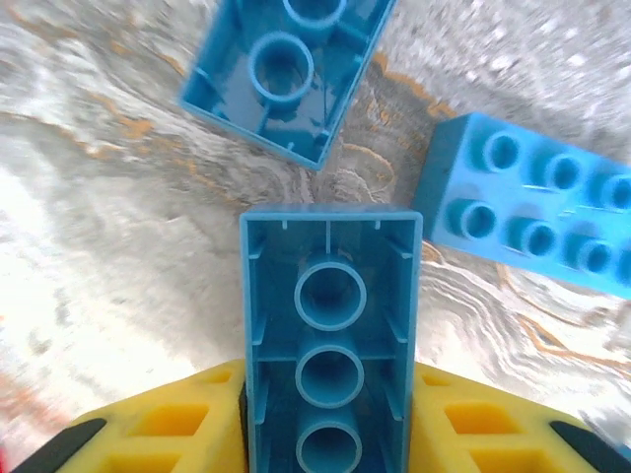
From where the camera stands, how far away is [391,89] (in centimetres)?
10.3

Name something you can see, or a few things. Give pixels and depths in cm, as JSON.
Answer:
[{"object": "blue lego brick", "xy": [330, 296], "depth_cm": 8.6}]

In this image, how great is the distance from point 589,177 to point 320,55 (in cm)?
7.2

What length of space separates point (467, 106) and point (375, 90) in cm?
2.7

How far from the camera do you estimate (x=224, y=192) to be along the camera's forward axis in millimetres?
102

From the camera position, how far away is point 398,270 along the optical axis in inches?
3.08

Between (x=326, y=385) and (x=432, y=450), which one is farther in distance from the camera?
(x=326, y=385)

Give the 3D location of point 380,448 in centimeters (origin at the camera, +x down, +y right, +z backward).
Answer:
(4.7, 1.3, -8.6)

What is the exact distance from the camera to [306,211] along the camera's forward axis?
0.072 metres

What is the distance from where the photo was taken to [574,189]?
9.0cm

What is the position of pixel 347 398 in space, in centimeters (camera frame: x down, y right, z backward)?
(3.1, 0.5, -7.4)

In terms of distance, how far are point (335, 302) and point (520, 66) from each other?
0.273 feet

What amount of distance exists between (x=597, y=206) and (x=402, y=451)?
7.4 cm

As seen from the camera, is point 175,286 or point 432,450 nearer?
point 432,450

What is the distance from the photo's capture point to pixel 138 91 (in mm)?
95

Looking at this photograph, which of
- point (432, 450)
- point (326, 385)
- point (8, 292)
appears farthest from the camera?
point (8, 292)

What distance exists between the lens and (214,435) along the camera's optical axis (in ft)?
0.191

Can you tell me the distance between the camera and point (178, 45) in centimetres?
9.5
